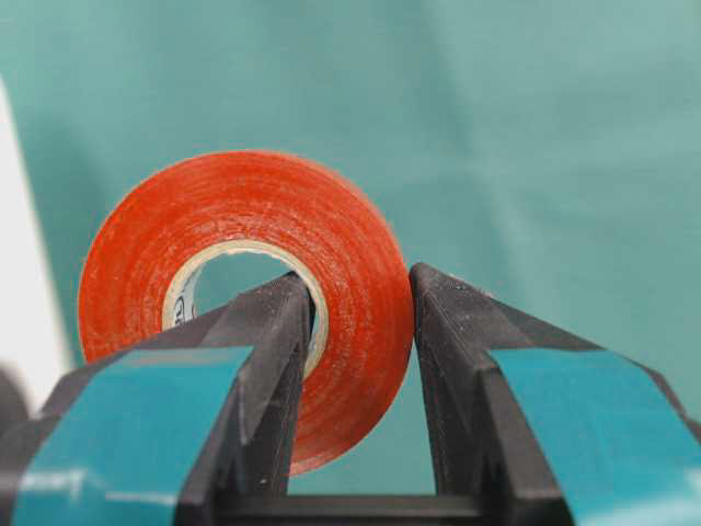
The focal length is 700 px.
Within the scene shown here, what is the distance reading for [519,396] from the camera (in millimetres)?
92

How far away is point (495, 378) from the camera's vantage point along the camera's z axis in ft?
0.320

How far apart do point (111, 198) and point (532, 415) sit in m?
0.206

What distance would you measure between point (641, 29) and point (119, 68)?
18.9cm

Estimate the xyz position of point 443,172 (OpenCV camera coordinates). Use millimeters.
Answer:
(36, -30, 246)

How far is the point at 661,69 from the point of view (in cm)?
24.1

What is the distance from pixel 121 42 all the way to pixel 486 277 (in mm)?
161

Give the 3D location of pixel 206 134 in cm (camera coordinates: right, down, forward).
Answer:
(-4.9, -4.5, 25.6)

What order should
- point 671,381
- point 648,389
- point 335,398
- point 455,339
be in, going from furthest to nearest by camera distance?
1. point 671,381
2. point 335,398
3. point 455,339
4. point 648,389

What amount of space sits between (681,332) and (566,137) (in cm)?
7.7

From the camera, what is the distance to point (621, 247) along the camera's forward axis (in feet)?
0.784

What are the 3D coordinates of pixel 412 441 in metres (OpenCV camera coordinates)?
(0.025, 0.063, 0.242)

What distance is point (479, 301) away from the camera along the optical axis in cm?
13.2

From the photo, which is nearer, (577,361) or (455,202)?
(577,361)

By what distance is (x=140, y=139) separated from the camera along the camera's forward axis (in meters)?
0.258

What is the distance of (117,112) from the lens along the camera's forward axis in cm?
26.0

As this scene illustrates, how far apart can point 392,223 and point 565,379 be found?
6.13 inches

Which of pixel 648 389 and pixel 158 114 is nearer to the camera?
pixel 648 389

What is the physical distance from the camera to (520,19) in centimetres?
24.7

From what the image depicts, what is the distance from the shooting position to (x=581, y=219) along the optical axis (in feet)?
0.790

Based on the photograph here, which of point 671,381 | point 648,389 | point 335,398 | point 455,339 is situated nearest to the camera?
point 648,389

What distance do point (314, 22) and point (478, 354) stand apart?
7.17 inches

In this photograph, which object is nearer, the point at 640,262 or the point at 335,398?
the point at 335,398
